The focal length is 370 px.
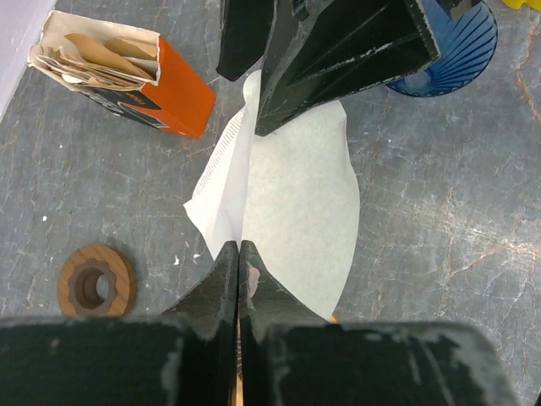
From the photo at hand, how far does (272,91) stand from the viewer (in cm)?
14.5

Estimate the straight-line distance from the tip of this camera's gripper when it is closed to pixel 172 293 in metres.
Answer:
0.285

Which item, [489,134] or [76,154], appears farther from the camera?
[76,154]

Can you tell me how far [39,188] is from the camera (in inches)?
18.45

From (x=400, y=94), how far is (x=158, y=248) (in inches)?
12.15

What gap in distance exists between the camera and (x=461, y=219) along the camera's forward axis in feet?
1.145

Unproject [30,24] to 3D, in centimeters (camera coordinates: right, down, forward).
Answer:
(-35.4, -26.3, 51.2)

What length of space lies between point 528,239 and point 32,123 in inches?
23.52

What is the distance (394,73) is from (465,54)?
216 mm

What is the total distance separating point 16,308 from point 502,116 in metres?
0.596

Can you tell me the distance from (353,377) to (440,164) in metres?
0.367

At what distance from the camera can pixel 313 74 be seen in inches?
5.73

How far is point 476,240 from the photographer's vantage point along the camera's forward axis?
1.128ft

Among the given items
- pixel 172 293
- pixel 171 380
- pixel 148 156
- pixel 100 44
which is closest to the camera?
pixel 171 380

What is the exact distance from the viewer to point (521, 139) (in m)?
0.348

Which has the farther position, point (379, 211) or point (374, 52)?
point (379, 211)

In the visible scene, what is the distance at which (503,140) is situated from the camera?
1.151 ft

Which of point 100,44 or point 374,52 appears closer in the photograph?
point 374,52

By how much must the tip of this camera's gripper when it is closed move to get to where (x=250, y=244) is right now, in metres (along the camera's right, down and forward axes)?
(0.005, -0.003, -0.010)

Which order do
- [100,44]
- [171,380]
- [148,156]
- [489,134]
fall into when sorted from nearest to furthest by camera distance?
[171,380] < [100,44] < [489,134] < [148,156]

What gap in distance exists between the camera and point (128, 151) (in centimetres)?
44.3

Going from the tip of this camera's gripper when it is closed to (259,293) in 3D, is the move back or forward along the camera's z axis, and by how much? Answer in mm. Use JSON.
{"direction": "back", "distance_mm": 57}

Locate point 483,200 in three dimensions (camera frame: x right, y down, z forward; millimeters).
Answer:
(194, -3, 347)

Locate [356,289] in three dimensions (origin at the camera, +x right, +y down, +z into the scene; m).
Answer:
(0.082, 0.084, 0.361)

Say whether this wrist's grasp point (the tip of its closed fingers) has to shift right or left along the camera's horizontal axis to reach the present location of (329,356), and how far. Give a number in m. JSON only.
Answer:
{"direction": "right", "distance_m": 0.018}

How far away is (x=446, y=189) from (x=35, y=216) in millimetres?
492

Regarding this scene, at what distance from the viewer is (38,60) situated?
1.088ft
